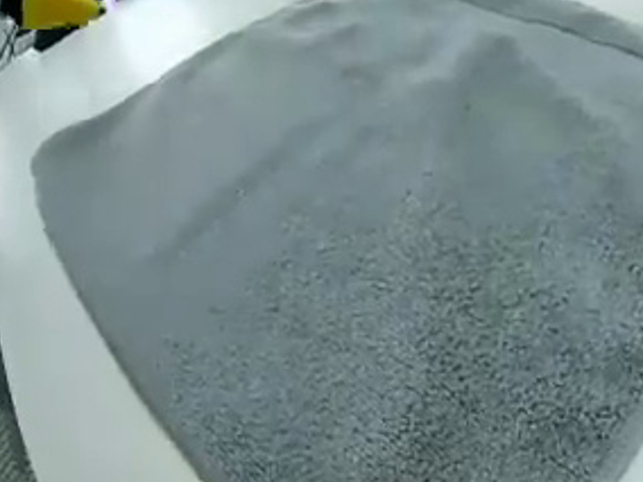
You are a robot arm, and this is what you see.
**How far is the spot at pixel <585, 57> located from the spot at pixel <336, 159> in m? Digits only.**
0.164

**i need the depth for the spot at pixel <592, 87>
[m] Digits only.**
0.217

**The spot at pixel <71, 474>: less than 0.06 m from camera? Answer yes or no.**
no

